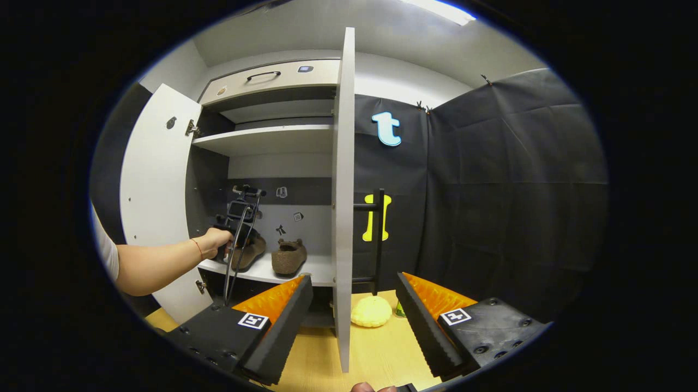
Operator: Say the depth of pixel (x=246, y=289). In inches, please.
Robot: 21 inches.
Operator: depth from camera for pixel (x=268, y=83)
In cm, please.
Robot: 36 centimeters.
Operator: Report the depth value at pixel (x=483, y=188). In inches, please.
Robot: 26 inches.
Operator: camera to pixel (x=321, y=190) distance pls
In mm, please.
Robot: 697 millimeters.
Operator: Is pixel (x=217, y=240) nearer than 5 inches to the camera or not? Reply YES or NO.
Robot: NO.
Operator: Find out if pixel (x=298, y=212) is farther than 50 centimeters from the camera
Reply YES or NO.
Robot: YES.
